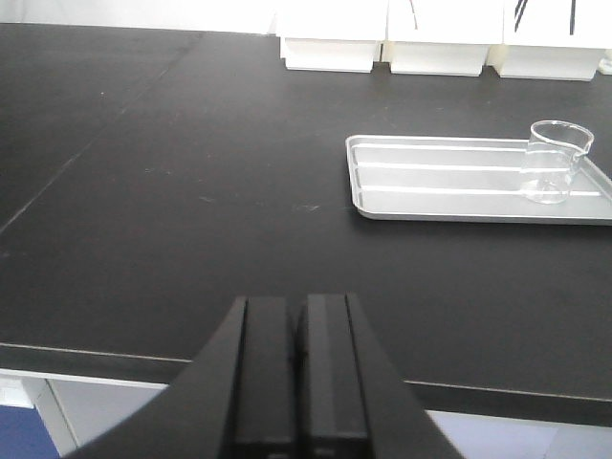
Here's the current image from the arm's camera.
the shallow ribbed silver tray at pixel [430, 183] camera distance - 0.442 metres
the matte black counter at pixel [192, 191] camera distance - 0.430 metres
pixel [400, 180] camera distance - 0.444 metres
